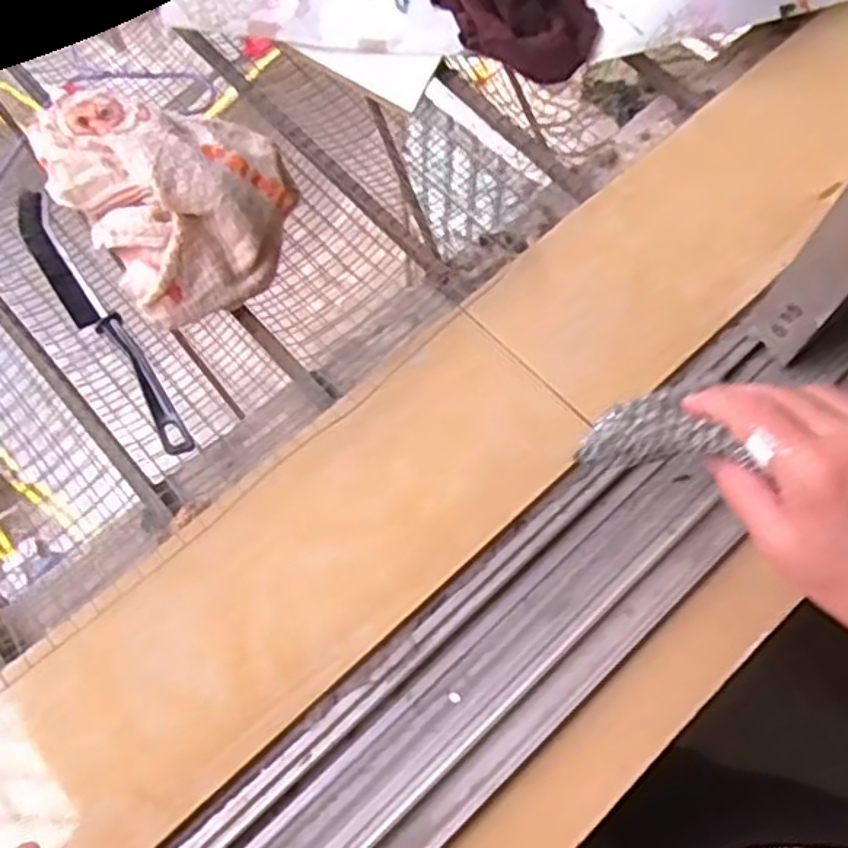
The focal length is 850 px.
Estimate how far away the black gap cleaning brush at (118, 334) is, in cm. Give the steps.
Opposite edges: (20, 194), (181, 456)
True span across the line of sight ≈ 18.5 cm
Apparent span = √((181 − 20)² + (456 − 194)²) = 308 px
Distance from the camera = focal length × true span ÷ apparent span = 850 × 18.5 ÷ 308 = 51.1 cm
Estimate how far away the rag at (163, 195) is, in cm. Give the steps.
Opposite edges: (68, 93), (235, 309)
True span across the line of sight ≈ 16.6 cm
Apparent span = √((235 − 68)² + (309 − 93)²) = 273 px
Distance from the camera = focal length × true span ÷ apparent span = 850 × 16.6 ÷ 273 = 51.7 cm
